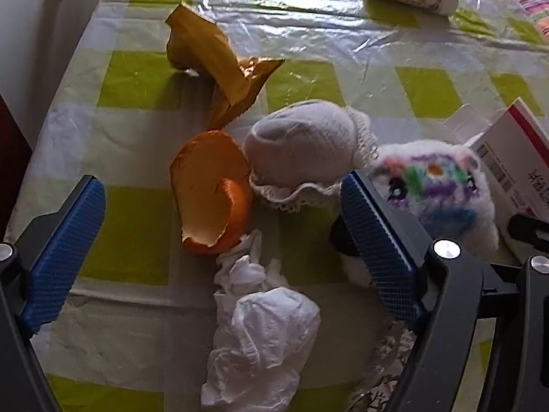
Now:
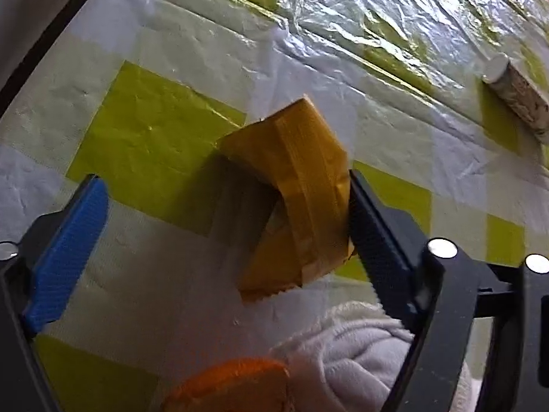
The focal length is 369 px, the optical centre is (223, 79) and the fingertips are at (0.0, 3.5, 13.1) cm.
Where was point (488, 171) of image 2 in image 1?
[386, 42]
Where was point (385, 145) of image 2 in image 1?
[284, 46]
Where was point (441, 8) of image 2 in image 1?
out of view
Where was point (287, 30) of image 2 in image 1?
[201, 10]
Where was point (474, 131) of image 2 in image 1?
[364, 23]
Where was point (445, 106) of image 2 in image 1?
[331, 16]
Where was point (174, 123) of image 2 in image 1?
[149, 68]
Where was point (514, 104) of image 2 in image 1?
out of view
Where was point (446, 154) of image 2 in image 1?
[339, 40]
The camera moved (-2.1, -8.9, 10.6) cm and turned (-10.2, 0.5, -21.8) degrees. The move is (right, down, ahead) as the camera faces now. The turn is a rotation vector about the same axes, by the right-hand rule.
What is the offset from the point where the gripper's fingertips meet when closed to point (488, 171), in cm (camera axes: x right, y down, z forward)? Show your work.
Same point in image 1: (386, 42)
Lens distortion: too large to triangulate
Estimated depth ≈ 18.9 cm
Right of the camera ≈ 17.3 cm
Down from the camera ≈ 6.0 cm
Offset = (right, down, depth) - fingertips = (17.3, 6.0, 18.9) - (0.0, 3.5, 13.1) = (17.3, 2.5, 5.8) cm
Between the fingers? no
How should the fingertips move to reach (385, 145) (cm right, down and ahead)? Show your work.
Same point in image 1: (284, 46)
Lens distortion: noticeable, but triangulation still works here
Without the rotation = (284, 46) rotated by (10.2, -0.5, 21.8) degrees = (303, 5)
Shift in y = 5 - 145 = -140 px
Pixels from centre = 5 - 79 = -74 px
Depth = (focal length · move down - pixels from centre · move ahead) / shift = (369 · (-8.9) - (-74) · 10.6) / (-140) = (-3284.1 - (-784.4)) / (-140) = -2499.7 / (-140) = 17.9 cm
Right of the camera ≈ 8.6 cm
Down from the camera ≈ 3.4 cm
Offset = (right, down, depth) - fingertips = (8.6, 3.4, 17.9) - (0.0, 3.5, 13.1) = (8.6, -0.1, 4.8) cm
Between the fingers? no
